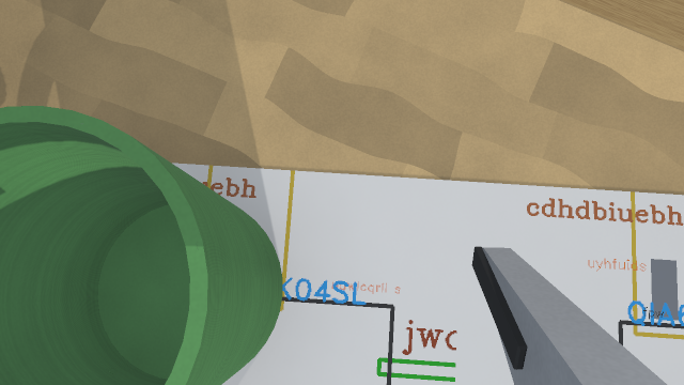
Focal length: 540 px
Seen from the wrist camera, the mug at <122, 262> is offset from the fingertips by 5 centimetres to the left.
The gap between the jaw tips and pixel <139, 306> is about 9 centimetres.
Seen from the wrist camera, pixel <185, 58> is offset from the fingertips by 4 centimetres to the left.
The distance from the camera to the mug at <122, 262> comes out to 19 centimetres.
